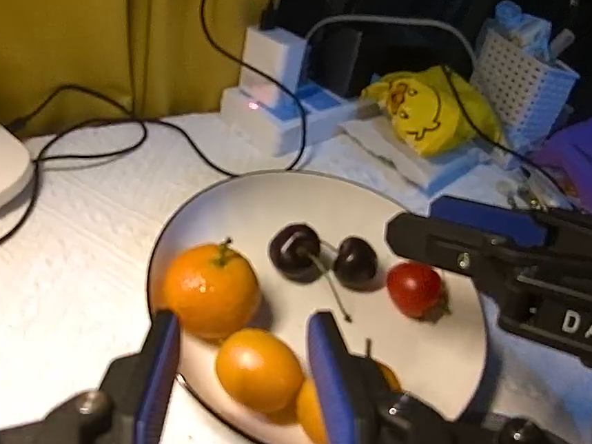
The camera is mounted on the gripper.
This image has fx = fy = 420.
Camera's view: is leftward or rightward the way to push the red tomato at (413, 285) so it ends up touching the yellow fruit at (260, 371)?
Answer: leftward
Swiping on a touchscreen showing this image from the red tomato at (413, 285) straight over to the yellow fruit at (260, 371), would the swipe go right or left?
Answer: left
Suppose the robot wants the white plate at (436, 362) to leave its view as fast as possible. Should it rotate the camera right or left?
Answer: left
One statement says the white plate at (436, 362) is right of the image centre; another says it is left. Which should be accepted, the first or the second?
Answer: the first
